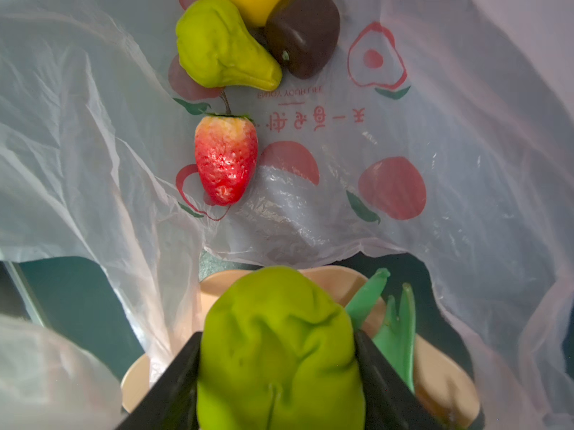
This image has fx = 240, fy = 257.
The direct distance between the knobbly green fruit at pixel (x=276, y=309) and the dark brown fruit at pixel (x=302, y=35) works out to 7.9 in.
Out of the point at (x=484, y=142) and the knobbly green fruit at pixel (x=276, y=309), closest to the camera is the knobbly green fruit at pixel (x=276, y=309).
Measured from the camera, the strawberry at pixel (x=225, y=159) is 8.0 in away.
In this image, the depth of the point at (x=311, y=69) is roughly 8.5 in.
